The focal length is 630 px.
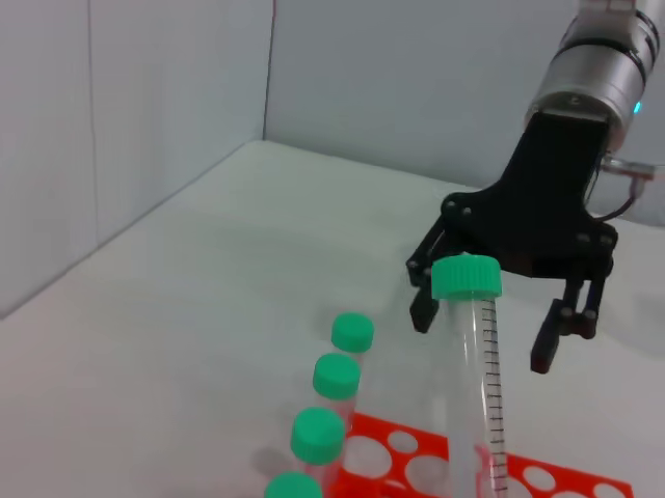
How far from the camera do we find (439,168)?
2.743ft

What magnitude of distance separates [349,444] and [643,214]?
0.613 m

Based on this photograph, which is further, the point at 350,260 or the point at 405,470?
the point at 350,260

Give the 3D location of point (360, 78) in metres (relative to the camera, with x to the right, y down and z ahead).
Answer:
(0.044, -0.222, 0.812)

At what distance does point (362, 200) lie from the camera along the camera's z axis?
0.741 meters

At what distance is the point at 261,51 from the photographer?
798mm

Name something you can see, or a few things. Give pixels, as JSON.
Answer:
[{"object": "held test tube", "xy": [477, 363]}]

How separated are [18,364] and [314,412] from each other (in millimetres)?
262

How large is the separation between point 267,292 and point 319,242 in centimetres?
11.3

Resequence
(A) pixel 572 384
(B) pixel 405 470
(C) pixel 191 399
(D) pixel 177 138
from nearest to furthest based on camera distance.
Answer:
(B) pixel 405 470, (C) pixel 191 399, (A) pixel 572 384, (D) pixel 177 138

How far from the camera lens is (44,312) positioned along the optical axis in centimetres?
47.8

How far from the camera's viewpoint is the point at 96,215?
548 millimetres

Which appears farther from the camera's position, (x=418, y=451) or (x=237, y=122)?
(x=237, y=122)

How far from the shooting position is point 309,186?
2.490ft

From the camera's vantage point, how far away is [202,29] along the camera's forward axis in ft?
2.091

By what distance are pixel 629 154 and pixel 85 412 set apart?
0.664m

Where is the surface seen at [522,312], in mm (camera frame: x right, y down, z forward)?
(177, 55, 574)

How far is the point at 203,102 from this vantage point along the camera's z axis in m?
0.685
